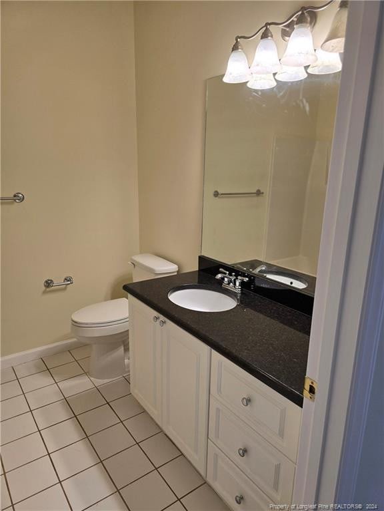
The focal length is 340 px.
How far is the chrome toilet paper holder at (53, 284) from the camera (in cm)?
252.7
